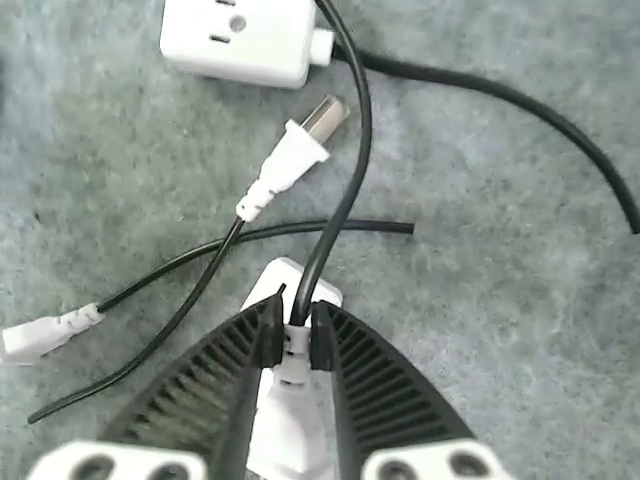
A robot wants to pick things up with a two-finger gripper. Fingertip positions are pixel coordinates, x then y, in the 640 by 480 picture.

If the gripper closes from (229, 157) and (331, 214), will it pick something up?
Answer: Yes

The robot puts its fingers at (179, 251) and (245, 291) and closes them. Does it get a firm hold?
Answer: Yes

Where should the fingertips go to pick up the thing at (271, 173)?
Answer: [[195, 235], [250, 277]]

